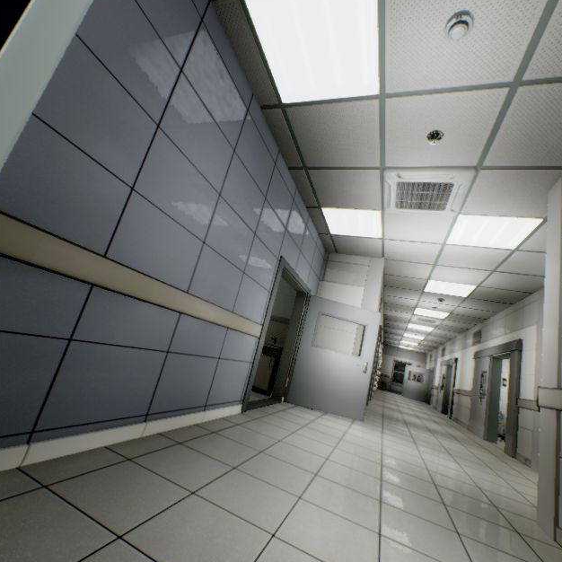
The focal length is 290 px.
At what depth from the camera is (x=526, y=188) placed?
3.26 meters

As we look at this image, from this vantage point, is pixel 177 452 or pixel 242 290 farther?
pixel 242 290

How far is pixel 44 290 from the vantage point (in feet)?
4.79

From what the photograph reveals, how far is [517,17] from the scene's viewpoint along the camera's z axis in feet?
6.15

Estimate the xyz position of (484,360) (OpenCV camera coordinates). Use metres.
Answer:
(5.75, 2.25, 8.13)

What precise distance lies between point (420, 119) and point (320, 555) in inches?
133

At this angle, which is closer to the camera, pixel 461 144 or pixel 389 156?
pixel 461 144

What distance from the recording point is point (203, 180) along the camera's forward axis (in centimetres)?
244

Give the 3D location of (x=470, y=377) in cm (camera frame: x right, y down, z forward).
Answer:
(622, 317, 941)

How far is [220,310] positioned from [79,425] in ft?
4.61

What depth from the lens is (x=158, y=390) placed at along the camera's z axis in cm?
231

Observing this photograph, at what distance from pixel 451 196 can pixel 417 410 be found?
32.4 ft

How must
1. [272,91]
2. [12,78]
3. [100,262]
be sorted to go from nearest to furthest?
[12,78] < [100,262] < [272,91]

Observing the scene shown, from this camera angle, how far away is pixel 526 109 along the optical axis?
2427 mm

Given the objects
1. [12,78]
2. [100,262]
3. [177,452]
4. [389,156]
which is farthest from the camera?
[389,156]

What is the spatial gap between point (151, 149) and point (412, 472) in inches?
151

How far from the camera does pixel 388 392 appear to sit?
19.2 meters

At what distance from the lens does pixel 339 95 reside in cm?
273

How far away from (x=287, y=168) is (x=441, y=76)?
2055mm

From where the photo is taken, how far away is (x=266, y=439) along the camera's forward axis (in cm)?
288

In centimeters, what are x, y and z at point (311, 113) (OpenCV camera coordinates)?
(31, -175, 301)

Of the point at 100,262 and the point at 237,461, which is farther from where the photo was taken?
the point at 237,461

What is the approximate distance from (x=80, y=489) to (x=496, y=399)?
916 cm
